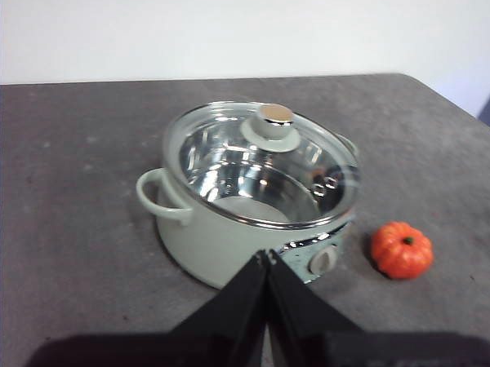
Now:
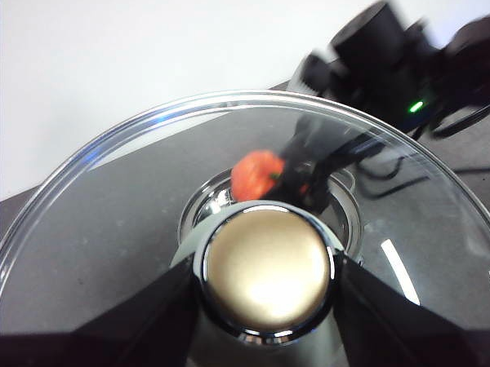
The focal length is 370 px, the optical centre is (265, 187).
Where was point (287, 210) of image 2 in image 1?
moved
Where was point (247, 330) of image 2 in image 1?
moved
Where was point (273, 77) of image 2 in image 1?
[286, 63]
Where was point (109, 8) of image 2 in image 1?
out of view
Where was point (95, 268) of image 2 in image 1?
[52, 172]
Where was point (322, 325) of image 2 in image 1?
moved
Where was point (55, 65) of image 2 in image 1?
out of view
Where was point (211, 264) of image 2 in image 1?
moved
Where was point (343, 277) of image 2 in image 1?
on the gripper
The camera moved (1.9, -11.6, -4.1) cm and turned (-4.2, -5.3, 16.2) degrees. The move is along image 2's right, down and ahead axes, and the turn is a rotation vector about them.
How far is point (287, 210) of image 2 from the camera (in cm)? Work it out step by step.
In image 1: it moved, so can't triangulate
Depth by eye ≈ 11.9 cm
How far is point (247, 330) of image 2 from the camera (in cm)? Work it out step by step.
In image 1: it moved, so can't triangulate
Depth by eye ≈ 10.1 cm
